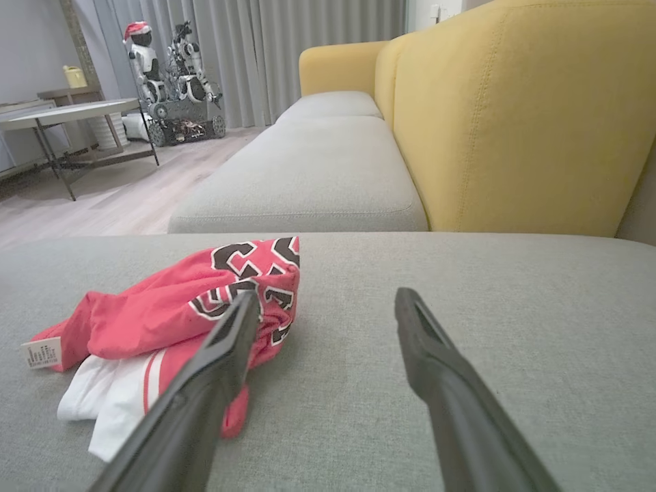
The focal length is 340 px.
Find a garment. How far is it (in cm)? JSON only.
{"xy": [141, 329], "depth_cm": 24.4}
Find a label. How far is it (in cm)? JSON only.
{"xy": [40, 350], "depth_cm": 28.0}
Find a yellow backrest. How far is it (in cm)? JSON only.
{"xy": [532, 86], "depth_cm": 47.4}
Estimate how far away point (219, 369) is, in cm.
8.2
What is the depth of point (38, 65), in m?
2.62
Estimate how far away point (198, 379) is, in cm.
7.7
